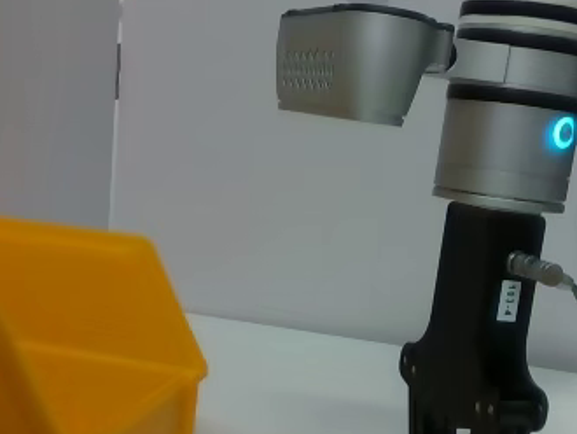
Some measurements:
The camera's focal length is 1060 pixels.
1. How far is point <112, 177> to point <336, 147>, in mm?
185 mm
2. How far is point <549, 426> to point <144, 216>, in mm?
370 mm
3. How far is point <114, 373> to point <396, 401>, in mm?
232 mm
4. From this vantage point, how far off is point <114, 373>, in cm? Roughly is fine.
51 cm
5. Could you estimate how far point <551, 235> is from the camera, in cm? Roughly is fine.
79 cm
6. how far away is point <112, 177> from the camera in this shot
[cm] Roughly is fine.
86 cm
